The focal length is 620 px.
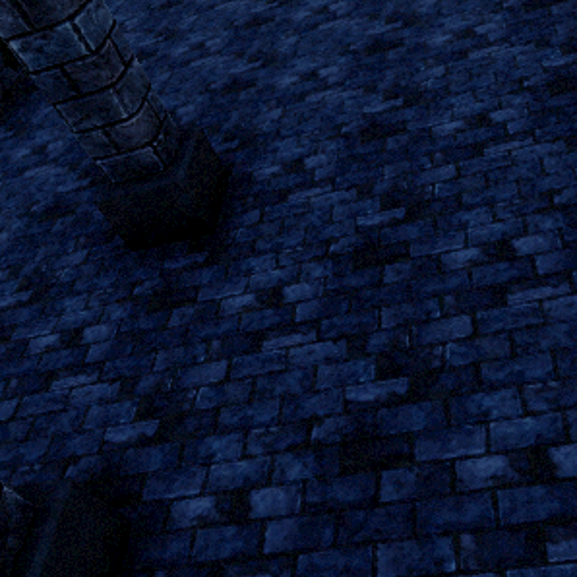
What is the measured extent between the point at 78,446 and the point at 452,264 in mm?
2485

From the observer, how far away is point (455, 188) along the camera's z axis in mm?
4267

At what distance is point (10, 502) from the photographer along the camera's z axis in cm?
279

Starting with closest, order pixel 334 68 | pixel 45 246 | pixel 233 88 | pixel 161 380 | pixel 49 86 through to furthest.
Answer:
pixel 161 380 → pixel 49 86 → pixel 45 246 → pixel 334 68 → pixel 233 88

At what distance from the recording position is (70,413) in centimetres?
412

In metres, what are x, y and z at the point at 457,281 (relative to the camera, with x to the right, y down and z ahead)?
(1.02, -0.04, 3.62)

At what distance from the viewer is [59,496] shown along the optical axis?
291 centimetres

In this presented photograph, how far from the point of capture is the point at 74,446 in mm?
3889

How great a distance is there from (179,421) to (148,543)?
2.45 ft

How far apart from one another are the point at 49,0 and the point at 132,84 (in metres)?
0.64

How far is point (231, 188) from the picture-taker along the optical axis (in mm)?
5375

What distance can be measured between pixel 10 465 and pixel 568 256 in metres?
3.53

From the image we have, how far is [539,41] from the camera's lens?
207 inches

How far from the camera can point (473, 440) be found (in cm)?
281

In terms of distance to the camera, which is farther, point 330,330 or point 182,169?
point 182,169

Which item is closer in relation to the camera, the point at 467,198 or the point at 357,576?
the point at 357,576

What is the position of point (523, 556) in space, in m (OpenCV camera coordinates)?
(0.97, 1.11, 2.32)

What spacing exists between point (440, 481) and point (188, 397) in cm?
168

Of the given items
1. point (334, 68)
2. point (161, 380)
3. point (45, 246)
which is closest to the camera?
point (161, 380)

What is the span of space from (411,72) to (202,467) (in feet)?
13.0

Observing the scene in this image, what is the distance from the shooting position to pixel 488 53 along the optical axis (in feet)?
17.8

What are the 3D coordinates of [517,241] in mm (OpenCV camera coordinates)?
(1403, -290, 3669)

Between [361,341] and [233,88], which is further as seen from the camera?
[233,88]
